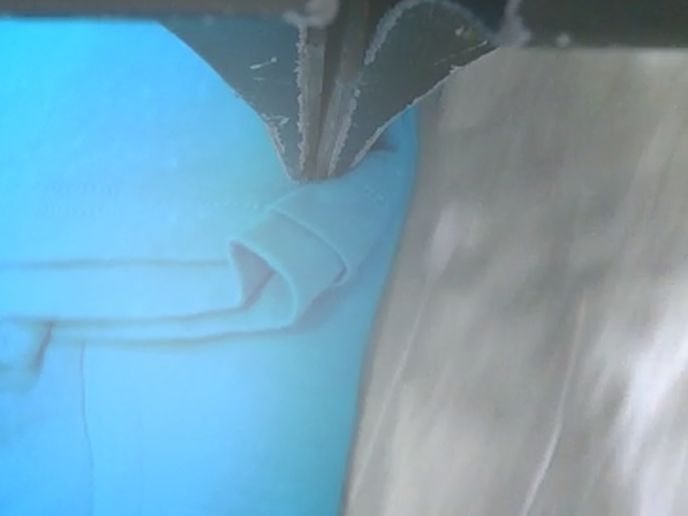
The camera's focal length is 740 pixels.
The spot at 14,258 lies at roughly 19.4 cm from the camera.
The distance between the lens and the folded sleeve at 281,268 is 13.7 cm.
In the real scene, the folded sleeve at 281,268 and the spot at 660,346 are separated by 6.4 cm, point to point.
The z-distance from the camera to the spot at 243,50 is 8.1 cm.
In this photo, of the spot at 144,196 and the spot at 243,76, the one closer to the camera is the spot at 243,76.
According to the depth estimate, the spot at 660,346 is 10.9 cm from the camera.
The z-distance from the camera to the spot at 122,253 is 17.2 cm.
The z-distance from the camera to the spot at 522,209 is 12.9 cm.
